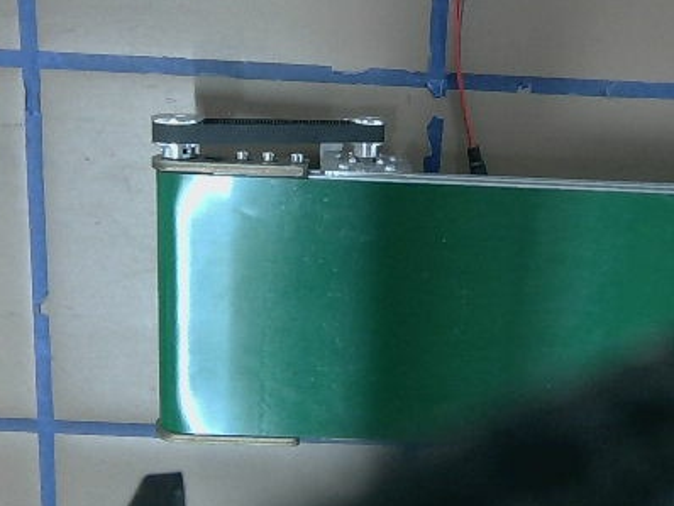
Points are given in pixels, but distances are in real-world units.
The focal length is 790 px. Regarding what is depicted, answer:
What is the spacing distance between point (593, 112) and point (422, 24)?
11.7cm

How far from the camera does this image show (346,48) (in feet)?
1.49

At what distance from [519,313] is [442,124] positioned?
12.3 cm

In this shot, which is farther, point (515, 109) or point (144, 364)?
point (144, 364)

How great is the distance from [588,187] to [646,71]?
0.10 m

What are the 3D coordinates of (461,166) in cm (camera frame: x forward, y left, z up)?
(47.5, -7.6, 5.3)

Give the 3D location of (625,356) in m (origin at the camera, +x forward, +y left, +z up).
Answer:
(0.435, -0.160, -0.057)

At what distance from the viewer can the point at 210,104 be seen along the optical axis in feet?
1.53

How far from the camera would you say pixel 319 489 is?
54.2cm

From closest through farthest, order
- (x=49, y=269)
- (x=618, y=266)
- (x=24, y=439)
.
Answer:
(x=618, y=266) < (x=49, y=269) < (x=24, y=439)

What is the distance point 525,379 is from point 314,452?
0.543 ft

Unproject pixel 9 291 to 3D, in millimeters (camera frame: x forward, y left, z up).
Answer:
(501, 205, -24)

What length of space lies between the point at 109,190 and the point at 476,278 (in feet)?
0.75

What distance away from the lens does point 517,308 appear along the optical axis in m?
0.43

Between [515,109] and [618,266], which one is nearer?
[618,266]

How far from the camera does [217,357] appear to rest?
434 mm

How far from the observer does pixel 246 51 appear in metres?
0.46

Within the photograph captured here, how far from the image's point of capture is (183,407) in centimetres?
44.1

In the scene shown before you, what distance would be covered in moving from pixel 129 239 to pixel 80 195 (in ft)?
0.13

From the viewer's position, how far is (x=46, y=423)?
1.730ft

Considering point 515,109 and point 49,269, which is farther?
point 49,269

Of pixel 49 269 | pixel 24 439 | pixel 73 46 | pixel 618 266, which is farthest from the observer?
pixel 24 439

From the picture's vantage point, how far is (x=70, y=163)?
0.48 m
